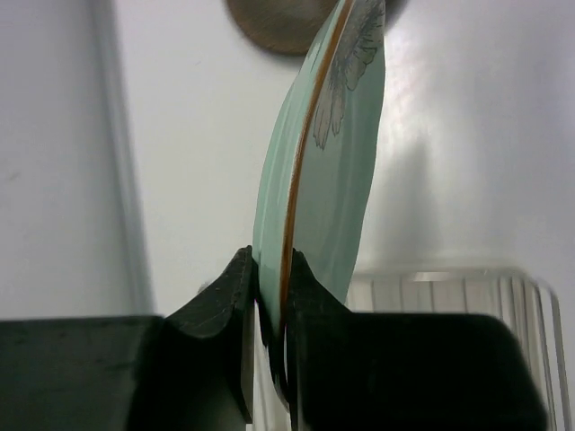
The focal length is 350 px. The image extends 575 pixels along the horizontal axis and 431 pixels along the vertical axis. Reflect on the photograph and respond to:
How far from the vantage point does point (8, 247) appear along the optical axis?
450 mm

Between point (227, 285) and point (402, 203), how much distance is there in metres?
0.337

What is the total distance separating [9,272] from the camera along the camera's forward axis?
1.468ft

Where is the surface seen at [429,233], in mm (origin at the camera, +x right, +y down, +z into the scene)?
(156, 20, 394)

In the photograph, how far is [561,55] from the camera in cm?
34.0

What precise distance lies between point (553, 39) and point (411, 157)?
171mm

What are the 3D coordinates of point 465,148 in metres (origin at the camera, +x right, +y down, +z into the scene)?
(0.188, -0.072, 0.376)

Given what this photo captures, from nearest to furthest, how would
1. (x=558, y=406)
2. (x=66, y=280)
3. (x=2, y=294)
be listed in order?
(x=558, y=406)
(x=2, y=294)
(x=66, y=280)

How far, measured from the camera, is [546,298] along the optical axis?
35.7 cm

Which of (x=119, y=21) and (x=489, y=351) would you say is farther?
(x=119, y=21)

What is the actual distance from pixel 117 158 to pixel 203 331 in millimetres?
585

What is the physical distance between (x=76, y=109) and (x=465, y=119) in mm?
560

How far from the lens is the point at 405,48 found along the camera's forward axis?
0.393 metres

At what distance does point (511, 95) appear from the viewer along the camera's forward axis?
1.173ft

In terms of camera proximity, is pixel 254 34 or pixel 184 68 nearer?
pixel 254 34

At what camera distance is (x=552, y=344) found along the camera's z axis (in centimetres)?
35.7

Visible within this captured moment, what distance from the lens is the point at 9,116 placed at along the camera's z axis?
468mm

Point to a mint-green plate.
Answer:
(334, 171)

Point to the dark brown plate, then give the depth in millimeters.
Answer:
(278, 22), 438 millimeters
